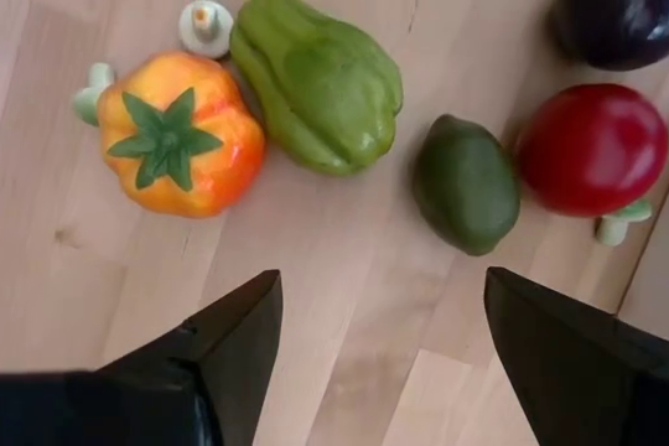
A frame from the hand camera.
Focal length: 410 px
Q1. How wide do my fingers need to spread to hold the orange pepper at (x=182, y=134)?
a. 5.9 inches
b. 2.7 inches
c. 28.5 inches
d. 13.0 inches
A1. b.

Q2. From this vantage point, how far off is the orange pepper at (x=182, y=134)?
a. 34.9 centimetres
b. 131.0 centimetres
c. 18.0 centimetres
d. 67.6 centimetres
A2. c.

